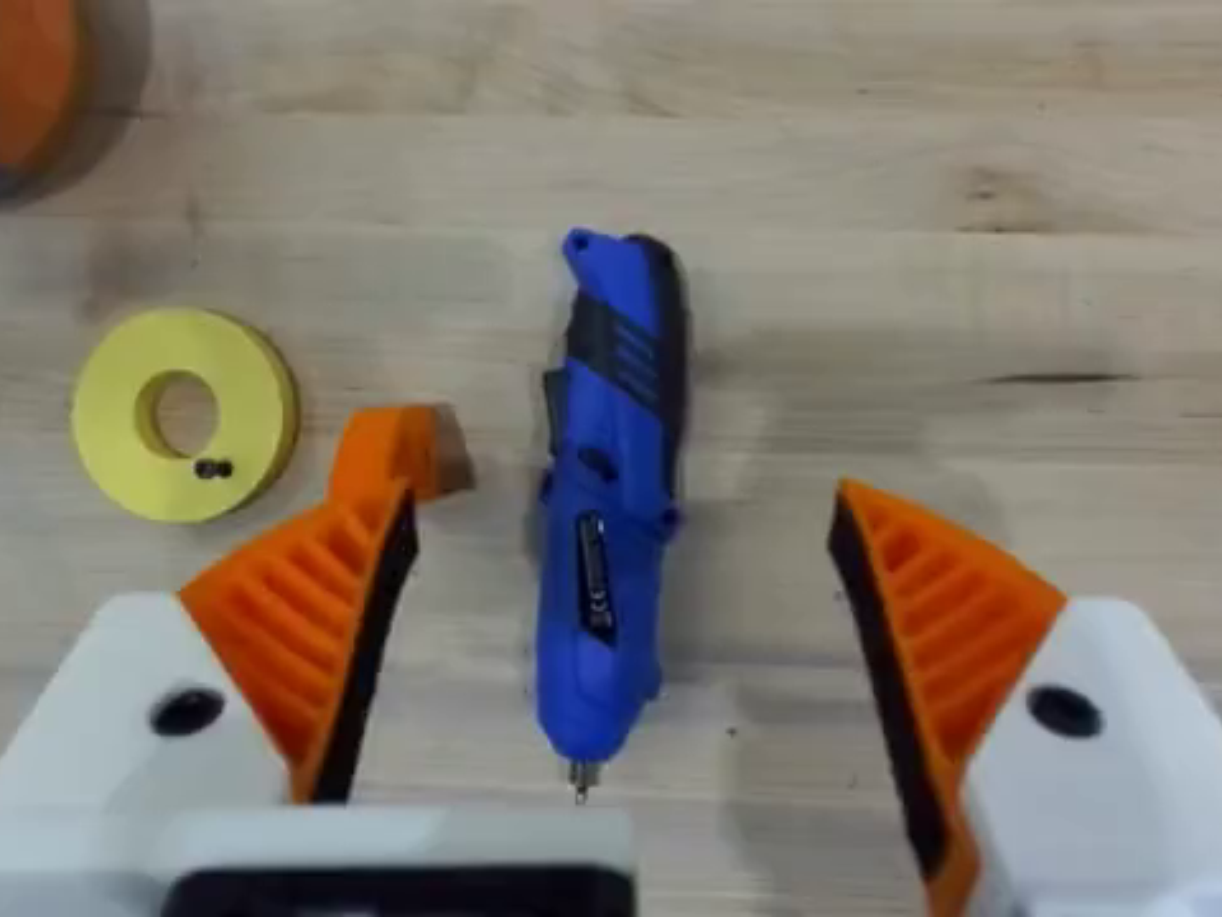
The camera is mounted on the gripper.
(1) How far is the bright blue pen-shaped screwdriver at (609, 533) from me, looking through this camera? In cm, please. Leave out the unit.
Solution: 34.6
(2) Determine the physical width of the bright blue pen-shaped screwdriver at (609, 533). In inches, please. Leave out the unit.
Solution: 2.1
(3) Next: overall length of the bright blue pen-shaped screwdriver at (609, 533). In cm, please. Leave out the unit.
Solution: 21.5
